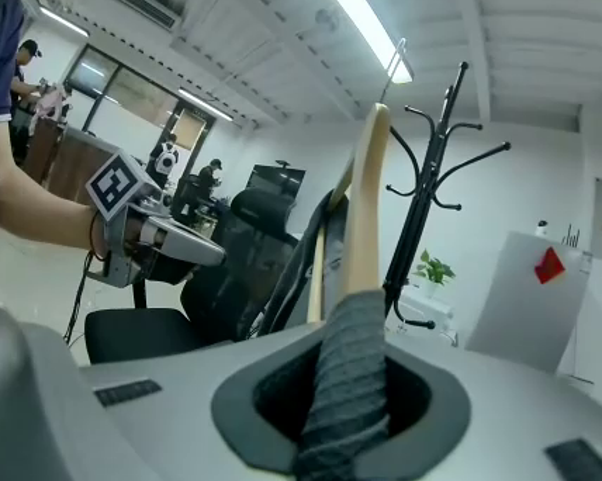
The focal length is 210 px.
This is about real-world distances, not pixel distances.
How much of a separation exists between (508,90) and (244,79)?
3630mm

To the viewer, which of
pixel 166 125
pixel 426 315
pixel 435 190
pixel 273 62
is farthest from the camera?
pixel 166 125

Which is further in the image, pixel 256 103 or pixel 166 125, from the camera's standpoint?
pixel 166 125

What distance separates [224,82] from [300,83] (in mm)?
1369

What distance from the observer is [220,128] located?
4.23m

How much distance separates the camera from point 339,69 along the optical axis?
191.5 cm

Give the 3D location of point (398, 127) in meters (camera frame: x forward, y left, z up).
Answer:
(2.031, -1.089, 1.301)

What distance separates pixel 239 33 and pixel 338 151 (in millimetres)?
1958

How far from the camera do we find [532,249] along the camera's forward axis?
2.304 feet

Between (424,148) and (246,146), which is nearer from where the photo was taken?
(424,148)

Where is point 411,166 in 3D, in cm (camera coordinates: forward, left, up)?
(183.2, -108.9, 73.4)

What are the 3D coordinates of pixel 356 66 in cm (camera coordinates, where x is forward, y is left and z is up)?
(175.3, -51.7, 184.5)

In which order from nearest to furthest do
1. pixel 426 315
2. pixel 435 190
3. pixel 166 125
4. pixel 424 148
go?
1. pixel 435 190
2. pixel 426 315
3. pixel 424 148
4. pixel 166 125

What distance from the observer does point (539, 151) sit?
37.50 inches

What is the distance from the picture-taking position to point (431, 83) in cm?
146.4

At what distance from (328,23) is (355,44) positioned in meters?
0.64

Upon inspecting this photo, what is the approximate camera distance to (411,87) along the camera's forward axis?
1658 millimetres

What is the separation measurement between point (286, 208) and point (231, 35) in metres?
2.75

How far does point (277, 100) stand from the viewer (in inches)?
127.10

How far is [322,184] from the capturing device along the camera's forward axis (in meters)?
2.65

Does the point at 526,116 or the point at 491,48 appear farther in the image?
the point at 526,116

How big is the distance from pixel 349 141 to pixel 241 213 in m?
2.14

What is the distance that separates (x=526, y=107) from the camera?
98.1 centimetres
